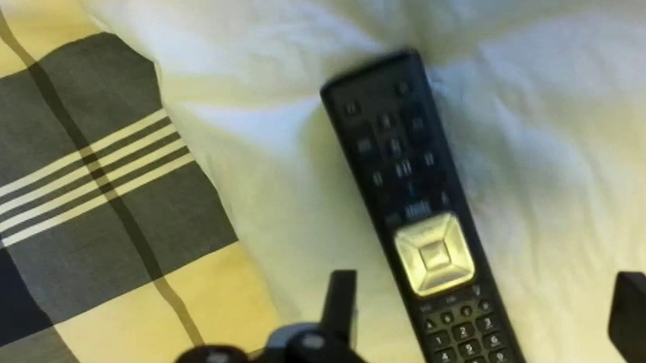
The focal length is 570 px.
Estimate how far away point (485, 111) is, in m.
0.273
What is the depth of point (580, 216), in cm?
28.4
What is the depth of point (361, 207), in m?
0.289
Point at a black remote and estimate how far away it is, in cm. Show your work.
Pixel: (380, 107)
Endpoints: (385, 254), (473, 223)
Size in the image = sqrt((473 - 385)**2 + (254 - 223)**2) = 93 px
Real size ~ 4.7 cm
Distance from the camera = focal length * real size / size in the image = 570 * 4.7 / 93 = 28.8 cm
